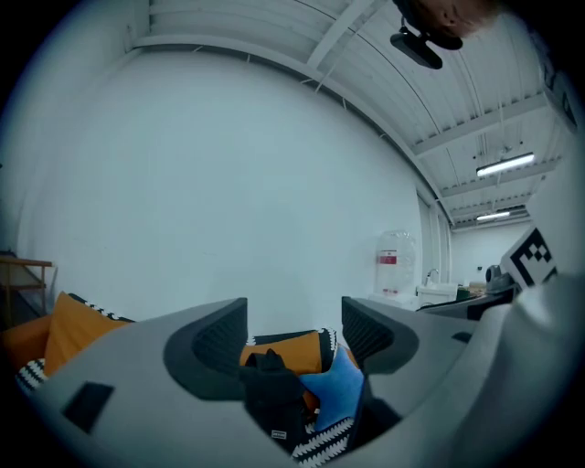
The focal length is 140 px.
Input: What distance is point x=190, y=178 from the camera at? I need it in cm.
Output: 53.0 cm, roughly.
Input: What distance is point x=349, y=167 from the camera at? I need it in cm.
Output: 103.7 cm, roughly.
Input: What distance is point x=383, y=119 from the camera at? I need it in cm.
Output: 125.8 cm, roughly.
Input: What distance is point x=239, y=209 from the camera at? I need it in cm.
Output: 62.3 cm, roughly.
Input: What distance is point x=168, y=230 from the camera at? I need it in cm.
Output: 46.9 cm, roughly.
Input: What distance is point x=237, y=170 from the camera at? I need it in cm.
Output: 63.8 cm, roughly.
